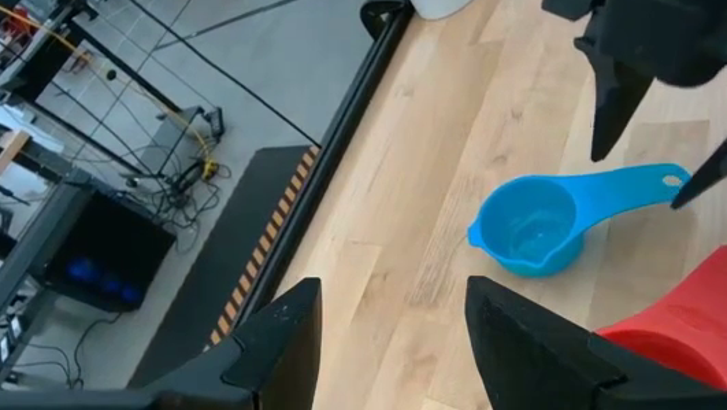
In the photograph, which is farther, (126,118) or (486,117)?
(126,118)

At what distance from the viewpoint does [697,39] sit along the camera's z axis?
0.168m

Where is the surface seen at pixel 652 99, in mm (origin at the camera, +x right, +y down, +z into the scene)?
(231, -84, 361)

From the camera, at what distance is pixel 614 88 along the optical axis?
0.255m

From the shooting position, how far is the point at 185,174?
2.667 meters

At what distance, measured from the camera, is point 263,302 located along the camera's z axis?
18.65 inches

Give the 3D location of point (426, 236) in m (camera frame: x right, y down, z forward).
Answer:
(0.058, 0.029, 0.409)

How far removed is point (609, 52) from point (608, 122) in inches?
3.33

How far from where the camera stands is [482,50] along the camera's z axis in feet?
1.676

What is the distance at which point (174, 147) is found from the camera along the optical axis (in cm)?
281.5

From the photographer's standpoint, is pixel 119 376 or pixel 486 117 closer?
pixel 486 117

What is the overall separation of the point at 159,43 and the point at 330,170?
158.68 inches

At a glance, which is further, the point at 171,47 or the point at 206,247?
the point at 171,47

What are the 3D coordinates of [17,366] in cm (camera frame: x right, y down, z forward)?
(-214.0, 99.7, 262.0)

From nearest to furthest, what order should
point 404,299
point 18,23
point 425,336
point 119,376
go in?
point 425,336 < point 404,299 < point 119,376 < point 18,23

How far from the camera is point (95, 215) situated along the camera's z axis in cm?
215.9

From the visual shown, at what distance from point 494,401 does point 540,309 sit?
0.070 feet

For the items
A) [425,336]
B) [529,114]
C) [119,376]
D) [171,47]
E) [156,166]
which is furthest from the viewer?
[171,47]

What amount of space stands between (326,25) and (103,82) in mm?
1568

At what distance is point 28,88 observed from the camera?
2276 millimetres

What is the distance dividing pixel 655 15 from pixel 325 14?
3088 millimetres

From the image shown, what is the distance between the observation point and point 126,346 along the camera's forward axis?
2137 millimetres

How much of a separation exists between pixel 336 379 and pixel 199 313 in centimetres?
170.1
